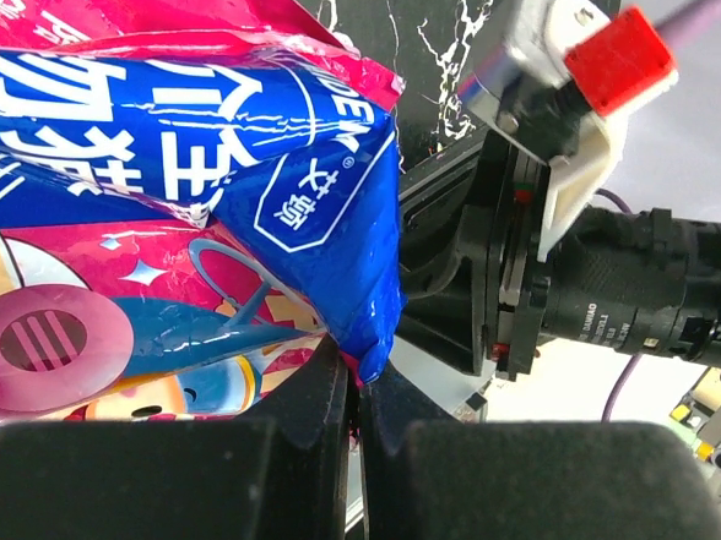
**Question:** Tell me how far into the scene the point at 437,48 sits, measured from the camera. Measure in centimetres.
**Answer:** Maybe 40 centimetres.

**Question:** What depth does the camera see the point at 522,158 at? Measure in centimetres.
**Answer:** 19 centimetres, roughly.

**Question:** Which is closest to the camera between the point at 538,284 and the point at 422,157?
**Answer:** The closer one is the point at 538,284.

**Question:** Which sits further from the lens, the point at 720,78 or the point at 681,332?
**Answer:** I'd go with the point at 720,78.

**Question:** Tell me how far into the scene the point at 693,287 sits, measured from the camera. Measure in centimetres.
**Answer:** Looks like 17 centimetres.

